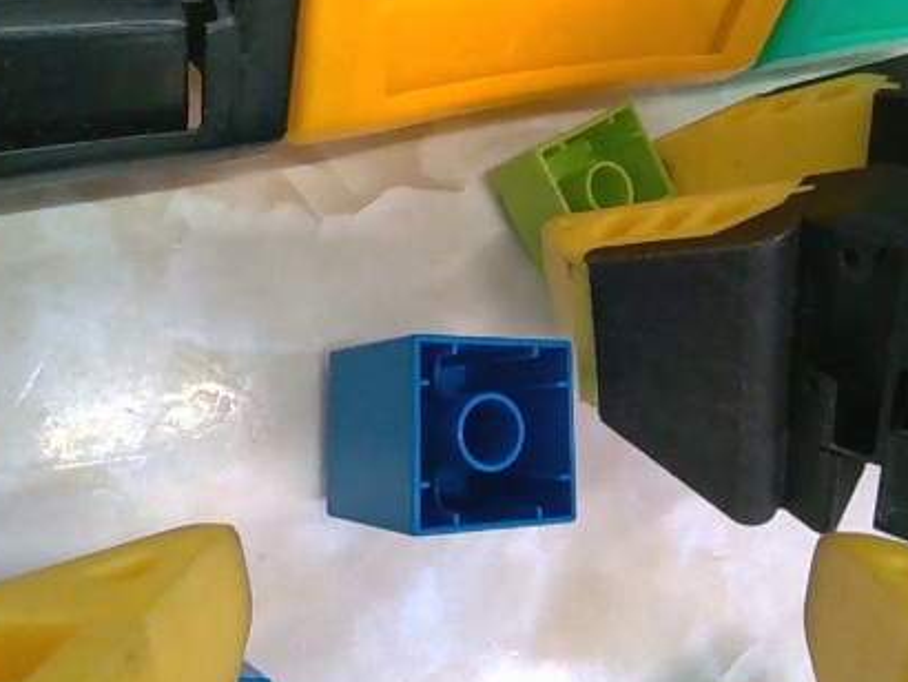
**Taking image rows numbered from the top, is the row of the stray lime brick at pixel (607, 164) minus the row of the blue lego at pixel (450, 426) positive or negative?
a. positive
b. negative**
b

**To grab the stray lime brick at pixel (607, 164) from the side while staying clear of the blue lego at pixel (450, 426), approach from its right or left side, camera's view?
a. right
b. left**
a

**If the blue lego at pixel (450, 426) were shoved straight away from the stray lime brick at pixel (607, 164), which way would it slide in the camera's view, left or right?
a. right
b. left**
b

